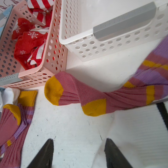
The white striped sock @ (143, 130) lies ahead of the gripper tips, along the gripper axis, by 0.05 m.
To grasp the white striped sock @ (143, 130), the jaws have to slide right.
